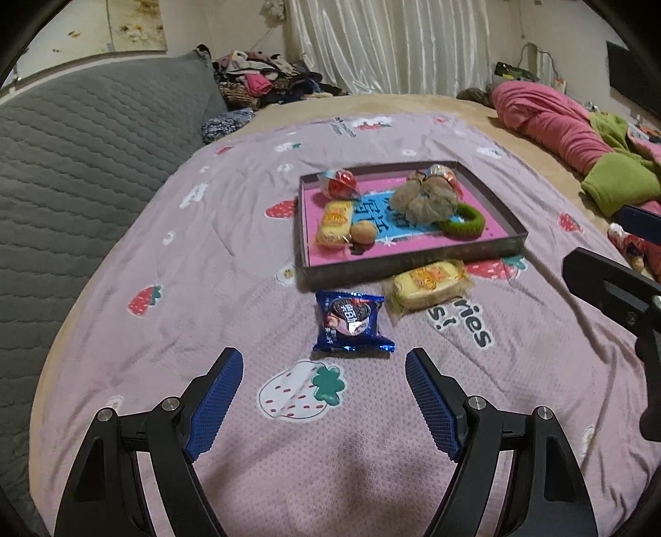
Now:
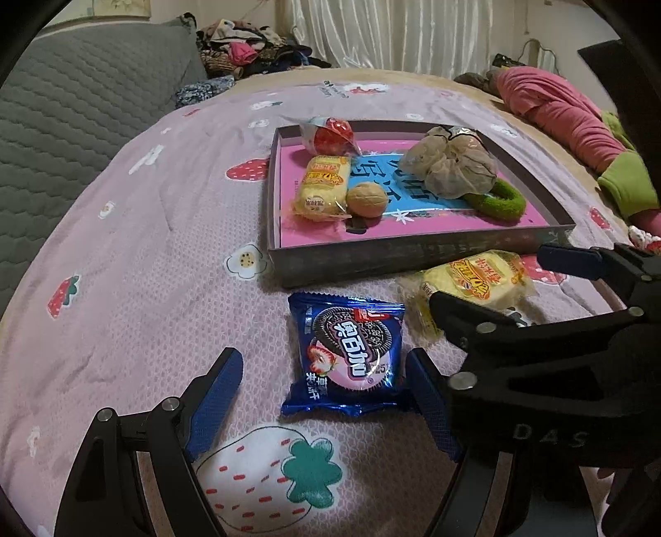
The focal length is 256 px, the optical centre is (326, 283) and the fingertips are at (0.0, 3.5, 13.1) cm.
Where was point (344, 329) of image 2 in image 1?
[345, 308]
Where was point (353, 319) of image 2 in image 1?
[351, 303]
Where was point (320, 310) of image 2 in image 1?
[333, 299]
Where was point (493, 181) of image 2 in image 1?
[455, 209]
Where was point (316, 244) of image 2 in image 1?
[331, 263]
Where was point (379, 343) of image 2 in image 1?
[364, 313]
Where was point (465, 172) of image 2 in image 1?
[434, 205]
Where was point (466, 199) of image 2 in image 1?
[437, 224]
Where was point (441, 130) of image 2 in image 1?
[417, 174]
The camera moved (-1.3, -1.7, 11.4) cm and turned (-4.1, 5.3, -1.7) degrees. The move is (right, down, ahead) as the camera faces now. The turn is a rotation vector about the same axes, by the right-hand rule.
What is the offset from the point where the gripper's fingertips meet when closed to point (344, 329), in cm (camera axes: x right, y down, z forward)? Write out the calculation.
Match in image 1: (345, 308)
Lens distortion: small
Corrected for the turn = (345, 308) rotated by (4.1, -5.3, 1.7) degrees = (321, 290)
Shift in y = 290 - 329 = -39 px
Pixels from centre = 290 - 283 = 7 px
Depth = (focal length * move down - pixels from centre * move ahead) / shift = (256 * (-1.7) - 7 * 11.4) / (-39) = (-435.2 - 79.8) / (-39) = -515 / (-39) = 13.2 cm
Right of the camera = (x - centre x) * depth / focal length = (344 - 326) * 13.2 / 256 = 0.9 cm
Down from the camera = (y - centre y) * depth / focal length = (329 - 283) * 13.2 / 256 = 2.4 cm
Offset = (right, down, depth) - fingertips = (0.9, 2.4, 13.2) - (0.0, 3.5, 13.1) = (0.9, -1.1, 0.1) cm
Between the fingers? yes
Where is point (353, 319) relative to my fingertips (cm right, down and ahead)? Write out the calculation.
Match in image 1: (351, 303)
Lens distortion: small
Corrected for the turn = (351, 303) rotated by (4.1, -5.3, 1.7) degrees = (327, 285)
Shift in y = 285 - 319 = -34 px
Pixels from centre = 285 - 283 = 2 px
Depth = (focal length * move down - pixels from centre * move ahead) / shift = (256 * (-1.7) - 2 * 11.4) / (-34) = (-435.2 - 22.8) / (-34) = -458 / (-34) = 13.5 cm
Right of the camera = (x - centre x) * depth / focal length = (353 - 326) * 13.5 / 256 = 1.4 cm
Down from the camera = (y - centre y) * depth / focal length = (319 - 283) * 13.5 / 256 = 1.9 cm
Offset = (right, down, depth) - fingertips = (1.4, 1.9, 13.5) - (0.0, 3.5, 13.1) = (1.4, -1.6, 0.4) cm
Between the fingers? maybe
